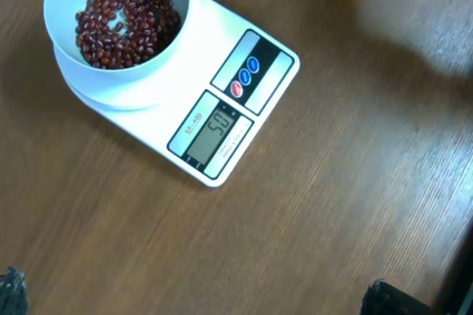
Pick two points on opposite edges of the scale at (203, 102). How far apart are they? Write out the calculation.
Actual size ≈ 15.2 cm
Edges: (128, 132), (214, 2)
Size in the image = √((214 − 128)² + (132 − 2)²) = 156 px
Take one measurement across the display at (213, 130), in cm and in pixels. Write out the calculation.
Actual size ≈ 5.0 cm
Edges: (195, 158), (225, 114)
Size in the image = √((225 − 195)² + (158 − 114)²) = 53 px
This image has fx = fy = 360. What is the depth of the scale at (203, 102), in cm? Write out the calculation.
Depth = focal length × actual size / size in the image = 360 × 15.2 / 156 = 35.1 cm
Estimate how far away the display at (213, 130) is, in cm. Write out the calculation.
Depth = focal length × actual size / size in the image = 360 × 5.0 / 53 = 34.0 cm
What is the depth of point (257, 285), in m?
0.332
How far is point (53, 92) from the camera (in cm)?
37.2
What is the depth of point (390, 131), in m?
0.348
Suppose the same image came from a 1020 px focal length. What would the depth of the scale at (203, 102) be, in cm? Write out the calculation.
Depth = focal length × actual size / size in the image = 1020 × 15.2 / 156 = 99.4 cm
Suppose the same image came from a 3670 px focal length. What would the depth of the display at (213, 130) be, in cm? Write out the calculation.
Depth = focal length × actual size / size in the image = 3670 × 5.0 / 53 = 346.2 cm
